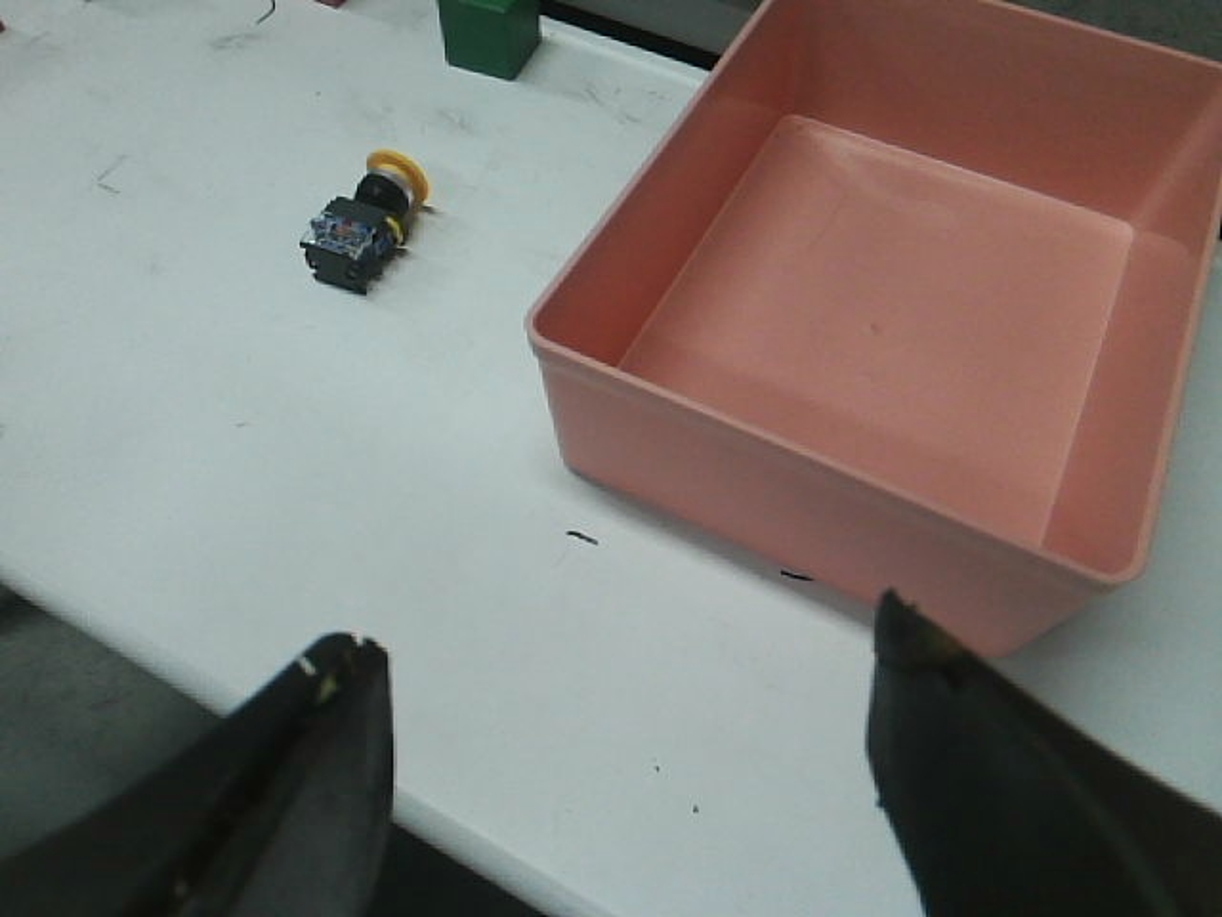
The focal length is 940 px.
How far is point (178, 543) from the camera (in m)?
0.427
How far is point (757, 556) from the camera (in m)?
0.426
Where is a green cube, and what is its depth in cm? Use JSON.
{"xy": [489, 37], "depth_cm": 59.7}
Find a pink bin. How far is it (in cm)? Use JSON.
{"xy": [871, 329], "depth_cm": 49.8}
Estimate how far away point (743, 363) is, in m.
0.484
